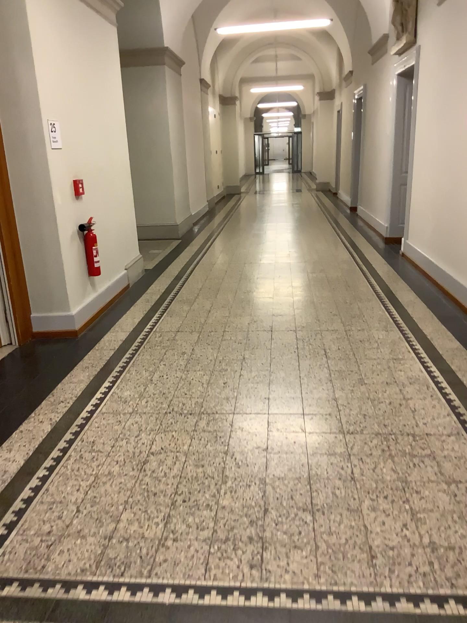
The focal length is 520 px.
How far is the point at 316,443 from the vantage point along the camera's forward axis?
8.69 ft

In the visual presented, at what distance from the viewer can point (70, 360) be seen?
3.85 meters

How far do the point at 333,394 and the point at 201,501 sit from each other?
1.22 metres

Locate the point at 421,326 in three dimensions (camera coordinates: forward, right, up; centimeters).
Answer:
(418, 152, -17)

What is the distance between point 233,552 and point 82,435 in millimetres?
1199

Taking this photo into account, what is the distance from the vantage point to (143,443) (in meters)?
2.72

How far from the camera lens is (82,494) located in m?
2.32

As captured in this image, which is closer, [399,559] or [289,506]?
[399,559]

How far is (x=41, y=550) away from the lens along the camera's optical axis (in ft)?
6.56

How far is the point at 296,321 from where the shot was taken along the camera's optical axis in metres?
4.48

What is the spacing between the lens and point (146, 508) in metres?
2.21

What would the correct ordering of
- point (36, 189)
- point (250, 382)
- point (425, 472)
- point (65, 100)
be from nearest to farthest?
point (425, 472), point (250, 382), point (36, 189), point (65, 100)

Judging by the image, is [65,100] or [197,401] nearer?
[197,401]

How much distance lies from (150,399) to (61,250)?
66.8 inches

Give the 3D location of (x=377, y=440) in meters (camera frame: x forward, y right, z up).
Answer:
(2.64, 0.74, -0.69)

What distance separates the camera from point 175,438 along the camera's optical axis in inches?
109

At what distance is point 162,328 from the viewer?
4.43 meters

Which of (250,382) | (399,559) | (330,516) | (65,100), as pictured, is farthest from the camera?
(65,100)

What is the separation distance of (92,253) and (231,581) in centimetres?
345

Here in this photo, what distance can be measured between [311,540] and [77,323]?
10.1ft

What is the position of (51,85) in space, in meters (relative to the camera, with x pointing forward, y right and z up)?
(4.05, -1.42, 1.72)

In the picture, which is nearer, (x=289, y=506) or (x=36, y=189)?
(x=289, y=506)

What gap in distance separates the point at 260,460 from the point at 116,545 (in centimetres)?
80
